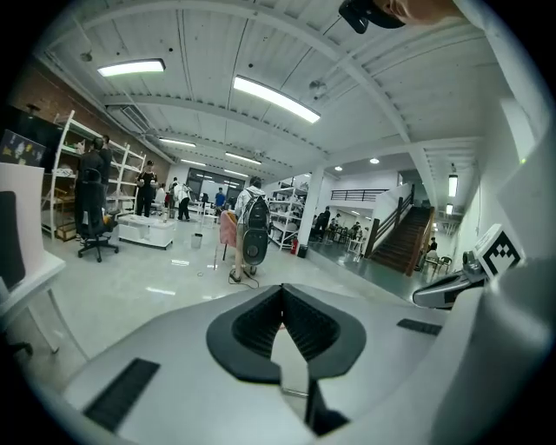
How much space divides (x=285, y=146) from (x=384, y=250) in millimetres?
4487

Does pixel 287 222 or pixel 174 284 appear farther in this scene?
pixel 287 222

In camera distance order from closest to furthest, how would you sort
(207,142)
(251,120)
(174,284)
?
(174,284), (251,120), (207,142)

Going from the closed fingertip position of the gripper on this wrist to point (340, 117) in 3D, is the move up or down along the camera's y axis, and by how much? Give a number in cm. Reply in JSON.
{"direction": "up", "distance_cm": 181.9}

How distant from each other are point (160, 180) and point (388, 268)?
8675 millimetres

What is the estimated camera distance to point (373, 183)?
479.6 centimetres

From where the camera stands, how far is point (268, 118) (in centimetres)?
227.9

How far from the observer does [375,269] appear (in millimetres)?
2614

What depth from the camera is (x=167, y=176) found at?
4360 mm

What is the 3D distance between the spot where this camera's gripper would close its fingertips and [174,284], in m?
1.798

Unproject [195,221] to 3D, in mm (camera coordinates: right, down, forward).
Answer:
(-3257, 11, 4633)

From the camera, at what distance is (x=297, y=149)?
339.0 cm

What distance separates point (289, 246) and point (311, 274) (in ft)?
5.015

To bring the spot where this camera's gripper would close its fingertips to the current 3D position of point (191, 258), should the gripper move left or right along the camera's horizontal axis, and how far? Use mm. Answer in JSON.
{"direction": "left", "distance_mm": 1489}

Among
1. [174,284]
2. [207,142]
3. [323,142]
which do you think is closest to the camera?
[174,284]

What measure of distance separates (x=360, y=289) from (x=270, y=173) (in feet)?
15.178

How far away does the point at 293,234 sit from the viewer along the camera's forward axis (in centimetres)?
385.7

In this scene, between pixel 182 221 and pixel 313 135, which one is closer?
pixel 313 135

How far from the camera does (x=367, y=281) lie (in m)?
1.919

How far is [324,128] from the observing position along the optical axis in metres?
2.202

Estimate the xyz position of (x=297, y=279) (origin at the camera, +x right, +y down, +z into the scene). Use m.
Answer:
(0.324, 1.044, 2.214)

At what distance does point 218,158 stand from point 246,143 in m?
1.507

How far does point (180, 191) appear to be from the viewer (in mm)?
3894

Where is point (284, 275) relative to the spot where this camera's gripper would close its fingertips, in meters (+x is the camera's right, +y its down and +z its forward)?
(0.084, 0.928, 2.125)

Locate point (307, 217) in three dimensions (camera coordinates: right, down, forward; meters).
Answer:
(0.787, -0.091, 3.674)

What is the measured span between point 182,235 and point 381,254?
577.1cm
